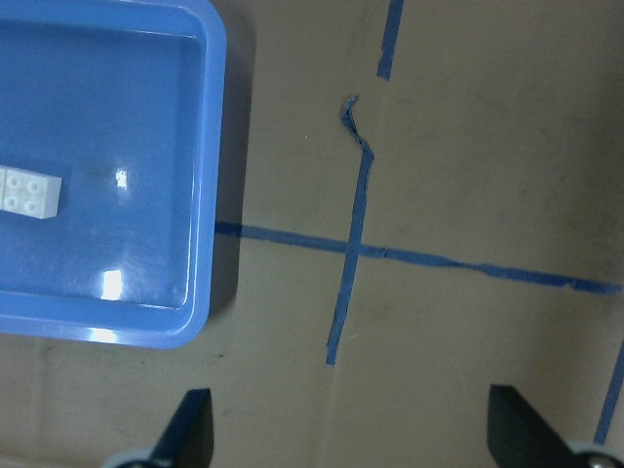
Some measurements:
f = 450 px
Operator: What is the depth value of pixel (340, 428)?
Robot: ~39.1 centimetres
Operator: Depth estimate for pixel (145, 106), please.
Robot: ~35.1 centimetres
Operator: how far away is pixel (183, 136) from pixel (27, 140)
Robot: ~12.6 centimetres
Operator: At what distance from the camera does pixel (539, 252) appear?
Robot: ~36.1 centimetres
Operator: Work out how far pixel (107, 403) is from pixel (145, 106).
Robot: ~25.4 centimetres
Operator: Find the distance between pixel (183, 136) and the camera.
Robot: ~35.4 centimetres
